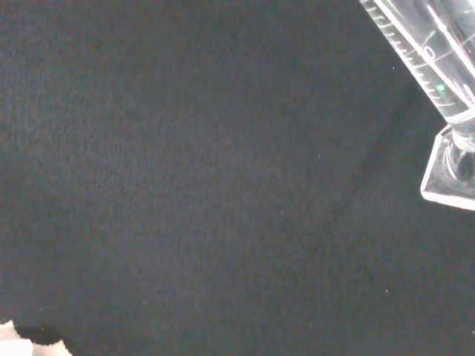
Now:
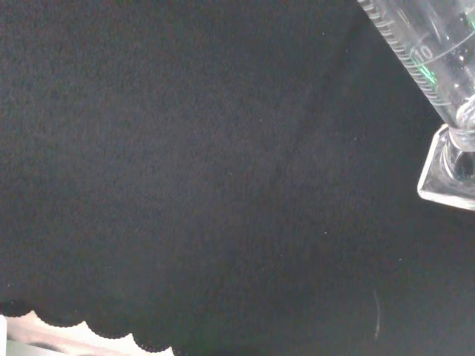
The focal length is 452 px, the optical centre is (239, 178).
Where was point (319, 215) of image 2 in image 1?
[379, 268]
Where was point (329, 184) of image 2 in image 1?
[391, 234]
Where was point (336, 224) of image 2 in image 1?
[398, 281]
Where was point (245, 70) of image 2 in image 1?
[305, 102]
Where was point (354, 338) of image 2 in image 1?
out of view
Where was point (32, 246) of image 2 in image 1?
[70, 271]
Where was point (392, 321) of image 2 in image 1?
out of view
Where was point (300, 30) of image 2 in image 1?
[367, 64]
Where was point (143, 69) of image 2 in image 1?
[200, 95]
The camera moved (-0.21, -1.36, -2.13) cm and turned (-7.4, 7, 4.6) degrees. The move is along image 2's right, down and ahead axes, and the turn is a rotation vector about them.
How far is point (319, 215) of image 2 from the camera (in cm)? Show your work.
In image 1: (379, 268)
Lens distortion: small
Corrected for the turn = (379, 268) rotated by (7.4, -7, -4.6) degrees = (323, 198)
Parallax in y = 198 − 215 = -17 px
Pixels from centre = 198 − 178 = 20 px
Depth = (focal length × move down − pixels from centre × move ahead) / parallax = (452 × (-1.36) − 20 × (-2.13)) / (-17) = (-614.72 − (-42.6)) / (-17) = -572.12 / (-17) = 33.7 cm
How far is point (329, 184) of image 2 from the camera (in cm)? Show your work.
In image 1: (391, 234)
Lens distortion: small
Corrected for the turn = (391, 234) rotated by (7.4, -7, -4.6) degrees = (332, 165)
Parallax in y = 165 − 184 = -19 px
Pixels from centre = 165 − 178 = -13 px
Depth = (focal length × move down − pixels from centre × move ahead) / parallax = (452 × (-1.36) − (-13) × (-2.13)) / (-19) = (-614.72 − 27.69) / (-19) = -642.41 / (-19) = 33.8 cm
